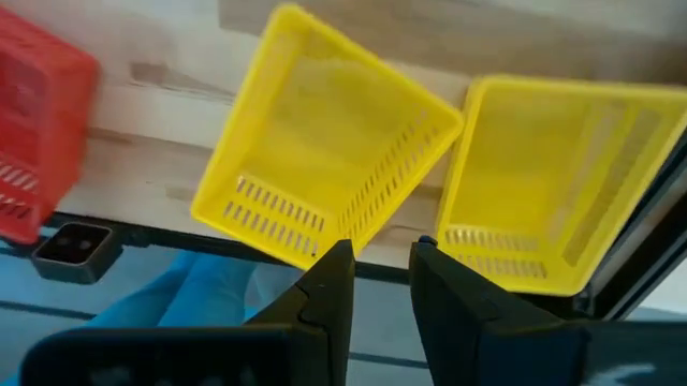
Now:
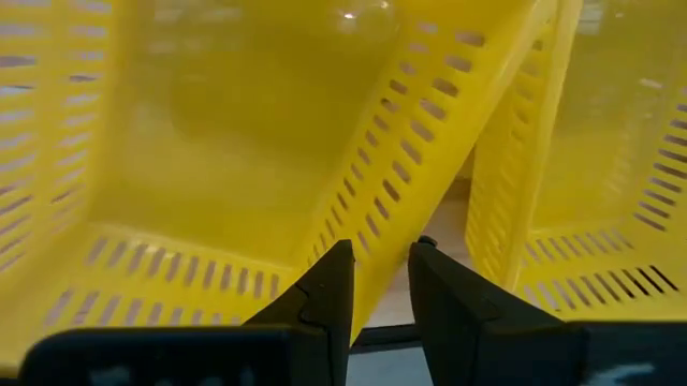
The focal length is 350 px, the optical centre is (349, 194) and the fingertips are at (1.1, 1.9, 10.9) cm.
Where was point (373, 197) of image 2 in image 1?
[380, 190]
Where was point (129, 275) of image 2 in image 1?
[254, 201]
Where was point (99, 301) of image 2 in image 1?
[242, 210]
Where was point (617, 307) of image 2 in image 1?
[507, 278]
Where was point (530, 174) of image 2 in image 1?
[452, 191]
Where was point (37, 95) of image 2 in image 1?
[236, 109]
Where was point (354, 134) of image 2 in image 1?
[379, 155]
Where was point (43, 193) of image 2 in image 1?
[227, 153]
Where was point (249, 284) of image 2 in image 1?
[309, 219]
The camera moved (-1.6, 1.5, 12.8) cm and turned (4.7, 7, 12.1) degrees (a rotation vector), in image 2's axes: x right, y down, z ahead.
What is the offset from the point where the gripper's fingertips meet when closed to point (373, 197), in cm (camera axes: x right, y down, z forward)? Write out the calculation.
In image 1: (380, 190)
Lens distortion: small
Without the rotation = (380, 190) rotated by (-4.7, -7, -12.1) degrees = (339, 217)
Shift in x = 339 - 373 = -34 px
Pixels from centre = 339 - 349 = -10 px
Depth = (focal length * move right - pixels from centre * move ahead) / shift = (350 * (-1.6) - (-10) * 12.8) / (-34) = (-560 - (-128)) / (-34) = -432 / (-34) = 12.7 cm
Right of the camera = (x - centre x) * depth / focal length = (373 - 349) * 12.7 / 350 = 0.9 cm
Down from the camera = (y - centre y) * depth / focal length = (197 - 194) * 12.7 / 350 = 0.1 cm
From the fingertips = (right, down, depth) - fingertips = (0.9, 0.1, 12.7) - (1.1, 1.9, 10.9) = (-0.2, -1.8, 1.8) cm
Between the fingers? no
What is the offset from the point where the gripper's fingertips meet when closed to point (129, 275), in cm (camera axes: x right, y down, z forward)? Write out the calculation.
In image 1: (254, 201)
Lens distortion: small
Without the rotation = (254, 201) rotated by (-4.7, -7, -12.1) degrees = (213, 256)
Shift in x = 213 - 129 = 84 px
Pixels from centre = 213 - 349 = -136 px
Depth = (focal length * move right - pixels from centre * move ahead) / shift = (350 * (-1.6) - (-136) * 12.8) / 84 = (-560 - (-1740.8)) / 84 = 1180.8 / 84 = 14.1 cm
Right of the camera = (x - centre x) * depth / focal length = (129 - 349) * 14.1 / 350 = -8.9 cm
Down from the camera = (y - centre y) * depth / focal length = (275 - 194) * 14.1 / 350 = 3.3 cm
From the fingertips = (right, down, depth) - fingertips = (-8.9, 3.3, 14.1) - (1.1, 1.9, 10.9) = (-10.0, 1.4, 3.2) cm
Between the fingers? no
